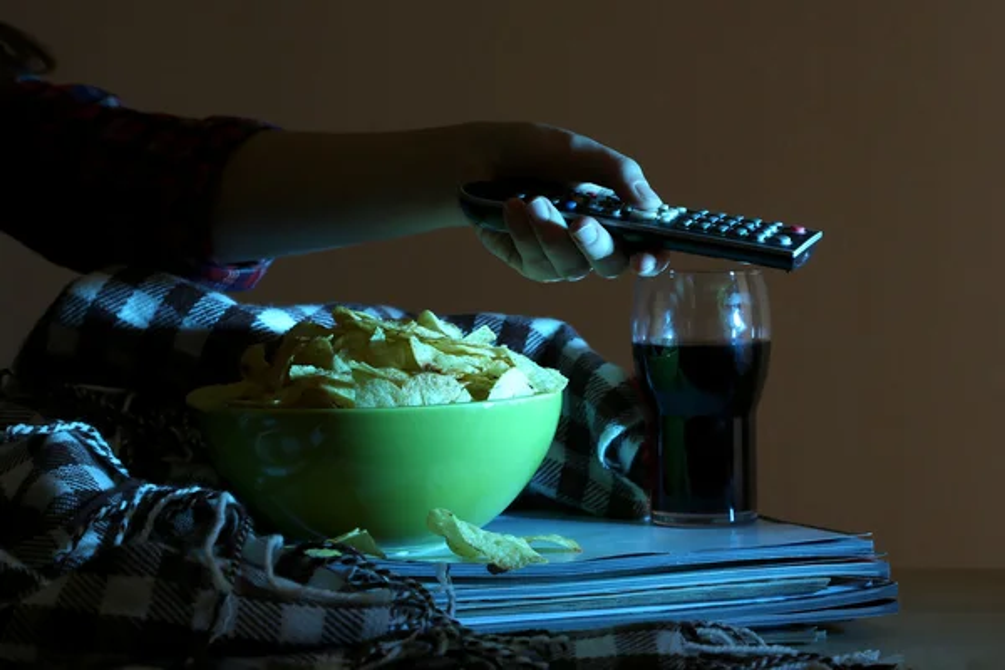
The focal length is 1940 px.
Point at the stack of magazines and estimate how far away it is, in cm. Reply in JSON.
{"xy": [667, 578], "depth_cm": 95.7}
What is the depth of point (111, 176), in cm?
134.6
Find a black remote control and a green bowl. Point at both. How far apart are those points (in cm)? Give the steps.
Black remote control: pixel (652, 223), depth ≈ 109.0 cm
Green bowl: pixel (379, 463), depth ≈ 101.3 cm
Difference across the image ≈ 19.7 cm
Depth difference = 109.0 - 101.3 = 7.7 cm
Distance = sqrt(difference across the image^2 + depth difference^2) = sqrt(19.7^2 + 7.7^2) = 21.2 cm
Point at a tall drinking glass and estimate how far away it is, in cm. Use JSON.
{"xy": [702, 391], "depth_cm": 108.8}
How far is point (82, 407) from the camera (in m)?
1.148
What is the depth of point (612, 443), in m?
1.135
